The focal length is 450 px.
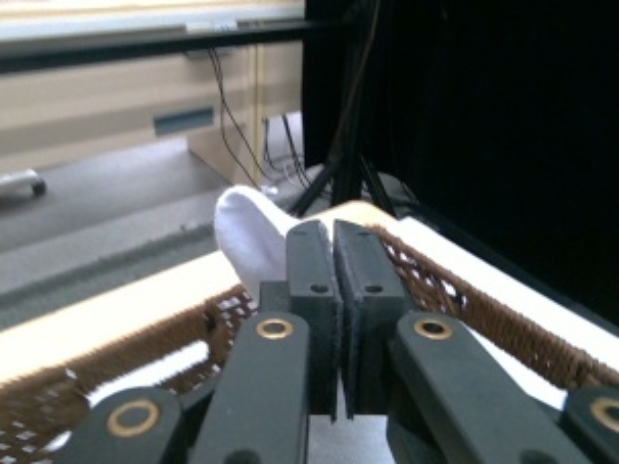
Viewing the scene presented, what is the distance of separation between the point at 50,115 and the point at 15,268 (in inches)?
19.89

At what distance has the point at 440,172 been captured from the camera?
1517 mm

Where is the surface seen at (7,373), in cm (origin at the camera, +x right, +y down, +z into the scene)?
(-26.2, 12.2, 36.6)

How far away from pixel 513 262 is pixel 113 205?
1.420 m

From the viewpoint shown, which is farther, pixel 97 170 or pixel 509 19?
pixel 97 170

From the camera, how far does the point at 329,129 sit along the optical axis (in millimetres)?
1569

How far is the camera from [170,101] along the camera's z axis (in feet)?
4.586

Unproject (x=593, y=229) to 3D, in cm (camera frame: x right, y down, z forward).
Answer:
(72.6, -0.5, 117.9)

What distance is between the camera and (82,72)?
1.196 m

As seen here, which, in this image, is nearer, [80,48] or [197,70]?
[80,48]

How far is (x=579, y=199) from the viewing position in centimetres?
118.1

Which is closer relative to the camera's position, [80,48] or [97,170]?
[80,48]

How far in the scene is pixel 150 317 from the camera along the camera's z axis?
0.430 m

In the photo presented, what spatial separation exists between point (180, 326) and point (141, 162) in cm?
187.8

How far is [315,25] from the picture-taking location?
1275mm

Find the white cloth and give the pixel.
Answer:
[250,236]

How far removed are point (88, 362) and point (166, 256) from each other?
1258 mm

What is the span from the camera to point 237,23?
140.6 centimetres
